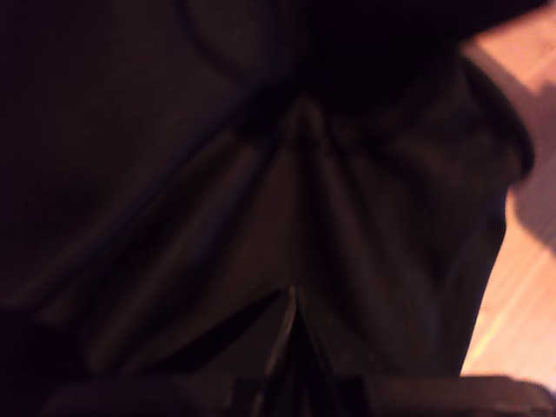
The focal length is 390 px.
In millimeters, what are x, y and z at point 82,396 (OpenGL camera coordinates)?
(-29, -25, -55)

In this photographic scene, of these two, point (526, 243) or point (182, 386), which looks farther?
point (526, 243)

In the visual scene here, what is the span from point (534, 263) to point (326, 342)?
166 millimetres

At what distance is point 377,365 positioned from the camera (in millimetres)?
82

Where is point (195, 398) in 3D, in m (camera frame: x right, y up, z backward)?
(-0.013, -0.025, -0.054)

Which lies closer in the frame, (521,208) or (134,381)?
(134,381)

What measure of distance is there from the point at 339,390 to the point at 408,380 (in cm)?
2.0

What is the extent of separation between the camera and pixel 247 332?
3.88 inches

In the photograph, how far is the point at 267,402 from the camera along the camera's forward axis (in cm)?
7.8

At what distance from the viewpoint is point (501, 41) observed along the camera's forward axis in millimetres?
242

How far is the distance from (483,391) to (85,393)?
0.055 meters

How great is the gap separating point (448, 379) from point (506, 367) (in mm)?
162

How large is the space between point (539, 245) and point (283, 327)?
0.174 meters

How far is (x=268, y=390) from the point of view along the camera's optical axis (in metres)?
0.079

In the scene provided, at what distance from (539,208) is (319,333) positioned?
180mm

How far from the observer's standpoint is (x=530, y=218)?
0.213m

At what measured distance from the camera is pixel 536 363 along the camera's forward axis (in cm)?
19.6

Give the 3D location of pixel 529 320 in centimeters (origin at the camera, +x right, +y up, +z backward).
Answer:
(12.1, -5.2, -19.8)

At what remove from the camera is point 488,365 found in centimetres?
18.3

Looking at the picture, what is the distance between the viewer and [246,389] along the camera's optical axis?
0.063 metres
